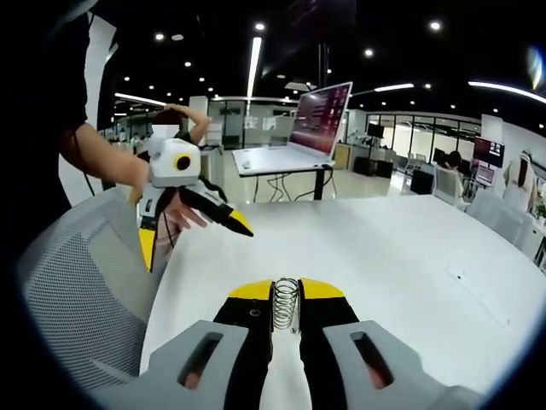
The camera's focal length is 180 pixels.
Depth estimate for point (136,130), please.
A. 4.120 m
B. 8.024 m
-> A
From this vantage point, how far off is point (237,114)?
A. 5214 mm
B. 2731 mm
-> A
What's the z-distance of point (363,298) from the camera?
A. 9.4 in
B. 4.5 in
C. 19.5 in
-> A
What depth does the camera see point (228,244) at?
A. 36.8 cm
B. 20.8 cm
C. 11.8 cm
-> A
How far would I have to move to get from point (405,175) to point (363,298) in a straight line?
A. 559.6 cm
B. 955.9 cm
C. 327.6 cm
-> A
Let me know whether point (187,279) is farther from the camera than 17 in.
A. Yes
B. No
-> B
